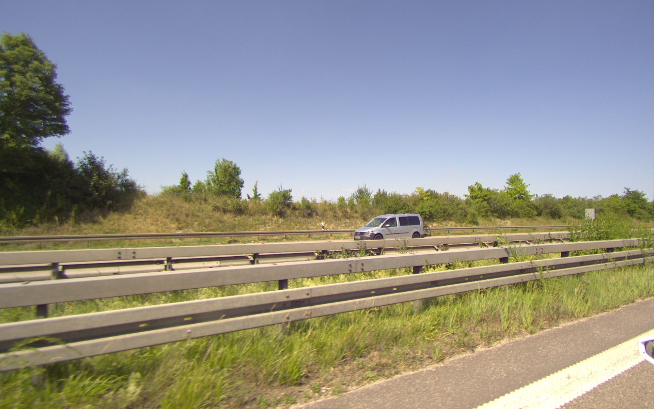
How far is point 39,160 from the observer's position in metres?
23.8

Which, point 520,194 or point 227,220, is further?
point 520,194

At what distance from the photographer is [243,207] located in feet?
104

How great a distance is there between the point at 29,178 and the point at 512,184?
61.3 metres

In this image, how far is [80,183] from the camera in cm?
2323

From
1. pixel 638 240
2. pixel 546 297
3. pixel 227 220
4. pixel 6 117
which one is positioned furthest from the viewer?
pixel 227 220

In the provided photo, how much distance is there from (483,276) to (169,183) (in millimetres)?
30646

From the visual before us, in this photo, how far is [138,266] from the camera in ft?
16.5

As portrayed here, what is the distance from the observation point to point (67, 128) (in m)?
24.2

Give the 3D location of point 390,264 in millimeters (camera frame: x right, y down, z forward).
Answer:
(789, 709, 4304)

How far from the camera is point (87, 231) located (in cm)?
2133

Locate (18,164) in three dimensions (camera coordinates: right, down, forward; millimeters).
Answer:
(-20697, -2720, 22310)

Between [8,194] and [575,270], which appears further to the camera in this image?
[8,194]

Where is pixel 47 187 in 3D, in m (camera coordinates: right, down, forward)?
(-19.00, -1.28, 22.55)

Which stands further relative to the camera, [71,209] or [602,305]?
[71,209]

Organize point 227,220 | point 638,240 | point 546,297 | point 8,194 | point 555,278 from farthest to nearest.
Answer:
1. point 227,220
2. point 8,194
3. point 638,240
4. point 555,278
5. point 546,297

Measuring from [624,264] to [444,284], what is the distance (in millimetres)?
4784

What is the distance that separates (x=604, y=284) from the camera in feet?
18.1

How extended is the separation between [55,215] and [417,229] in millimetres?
22596

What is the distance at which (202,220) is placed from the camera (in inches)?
1084

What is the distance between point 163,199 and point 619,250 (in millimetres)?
28676

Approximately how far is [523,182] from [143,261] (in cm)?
6310

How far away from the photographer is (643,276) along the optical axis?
6.34 meters
